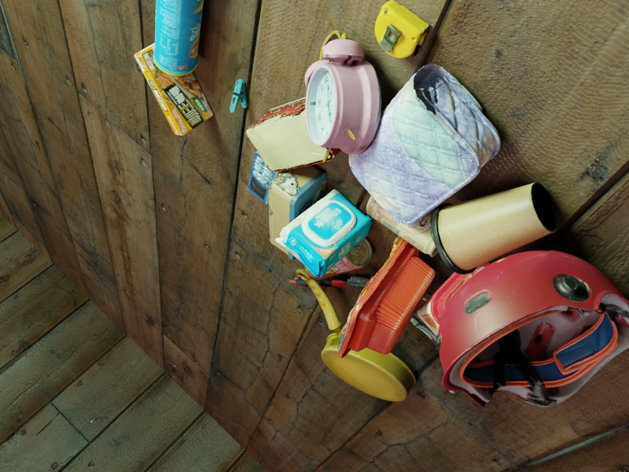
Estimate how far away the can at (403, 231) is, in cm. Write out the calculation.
Endpoints: (365, 202), (436, 251)
Real size ≈ 12.2 cm
Size in the image = sqrt((436 - 365)^2 + (251 - 202)^2) = 86 px
Focal length ≈ 620 px
Distance = focal length * real size / size in the image = 620 * 12.2 / 86 = 88.0 cm
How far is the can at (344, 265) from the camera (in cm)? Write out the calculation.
Endpoints: (316, 279), (367, 239)
Real size ≈ 11.2 cm
Size in the image = sqrt((367 - 316)^2 + (279 - 239)^2) = 65 px
Distance = focal length * real size / size in the image = 620 * 11.2 / 65 = 106.8 cm
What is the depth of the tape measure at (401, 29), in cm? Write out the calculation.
Endpoints: (378, 14), (421, 44)
Real size ≈ 6.0 cm
Size in the image = sqrt((421 - 378)^2 + (44 - 14)^2) = 52 px
Distance = focal length * real size / size in the image = 620 * 6.0 / 52 = 71.5 cm
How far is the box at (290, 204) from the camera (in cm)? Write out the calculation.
Endpoints: (314, 166), (271, 243)
Real size ≈ 14.8 cm
Size in the image = sqrt((314 - 271)^2 + (243 - 166)^2) = 88 px
Distance = focal length * real size / size in the image = 620 * 14.8 / 88 = 104.3 cm
